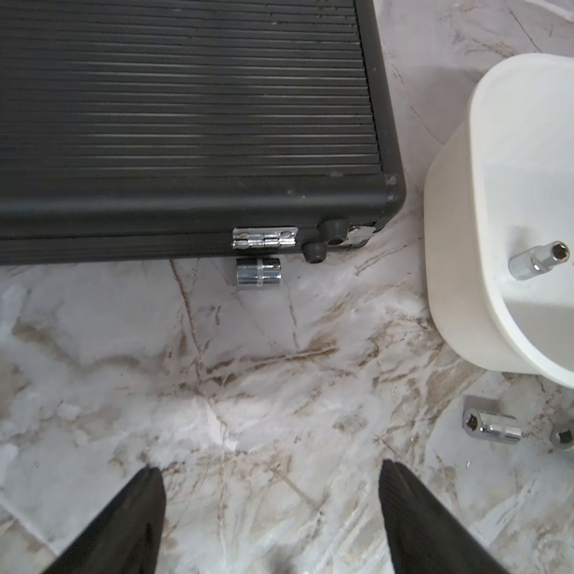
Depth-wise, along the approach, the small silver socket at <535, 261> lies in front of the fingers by 12.4 centimeters.
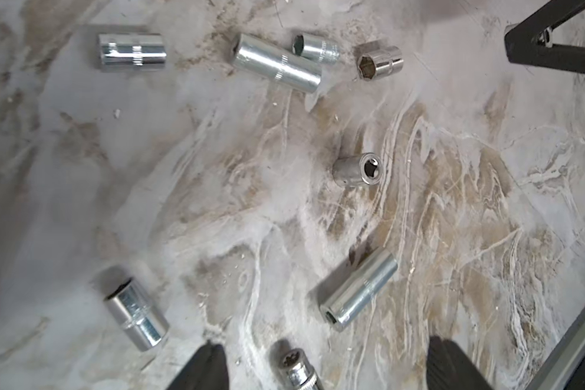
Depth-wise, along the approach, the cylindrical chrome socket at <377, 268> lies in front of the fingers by 10.4 centimeters.
